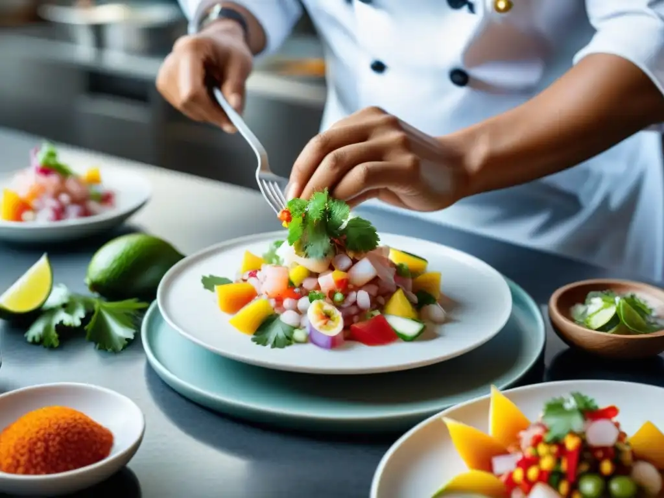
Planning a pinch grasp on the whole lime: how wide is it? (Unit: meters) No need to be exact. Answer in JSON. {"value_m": 0.05}
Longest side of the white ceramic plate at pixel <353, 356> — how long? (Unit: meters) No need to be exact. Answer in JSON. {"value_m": 0.25}
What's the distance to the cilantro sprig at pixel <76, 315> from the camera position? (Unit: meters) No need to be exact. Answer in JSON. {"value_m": 0.99}
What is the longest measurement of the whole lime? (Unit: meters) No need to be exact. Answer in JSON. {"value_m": 0.08}
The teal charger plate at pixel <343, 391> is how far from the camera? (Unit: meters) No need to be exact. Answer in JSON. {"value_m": 0.89}
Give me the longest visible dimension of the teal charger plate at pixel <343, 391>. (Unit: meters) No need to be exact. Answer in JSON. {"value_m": 0.25}
